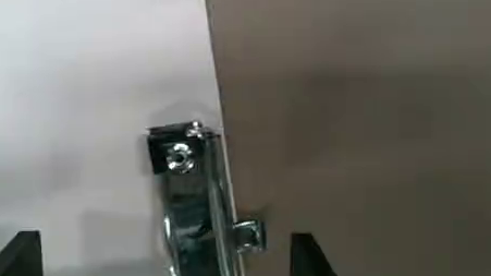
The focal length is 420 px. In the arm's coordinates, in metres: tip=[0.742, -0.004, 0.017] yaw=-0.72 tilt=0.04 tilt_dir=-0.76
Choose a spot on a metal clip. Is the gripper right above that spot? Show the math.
Metal clip: pixel (205, 237)
Going straight down, the gripper lands at: (169, 229)
Error right in the image ≈ 0.014 m
Error up in the image ≈ -0.002 m
Image right, in the arm's axes = (cos(yaw), sin(yaw)) = (cos(-0.72), sin(-0.72)) = (0.752, -0.659)
Image up, in the arm's axes = (-sin(yaw), cos(yaw)) = (0.659, 0.752)
Move = error right × image right + error up × image up = 0.014 × (0.752, -0.659) + (-0.002) × (0.659, 0.752) = (0.009, -0.011) m
Goal = tip + move = (0.742, -0.004) + (0.009, -0.011) = (0.751, -0.015) m
Distance to move = √(0.009² + (-0.011)²) = 0.014 m
Lined up (within 0.02 m)? 0.014 < 0.02, so yes
